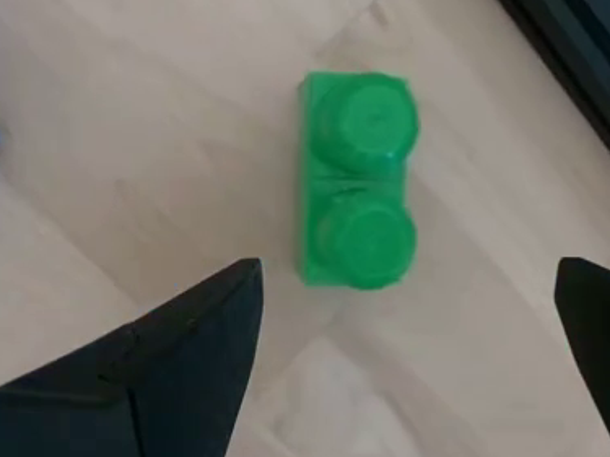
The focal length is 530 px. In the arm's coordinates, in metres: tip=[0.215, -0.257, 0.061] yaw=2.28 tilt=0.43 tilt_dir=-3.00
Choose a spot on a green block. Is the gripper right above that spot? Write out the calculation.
Green block: at (358, 235)
Spot straight below the gripper: (373, 258)
Offset right in the image: about -0.003 m
Offset up in the image: about 0.007 m
Image right, in the arm's axes = (cos(yaw), sin(yaw)) = (cos(2.28), sin(2.28)) = (-0.651, 0.759)
Image up, in the arm's axes = (-sin(yaw), cos(yaw)) = (-0.759, -0.651)
Move = offset right * image right + offset up * image up = -0.003 * (-0.651, 0.759) + 0.007 * (-0.759, -0.651) = (-0.003, -0.007) m
New position = tip + move = (0.215, -0.257) + (-0.003, -0.007) = (0.212, -0.264) m
Distance to move = sqrt((-0.003)^2 + (-0.007)^2) = 0.008 m
Lined up (within 0.02 m)? 0.008 < 0.02, so yes
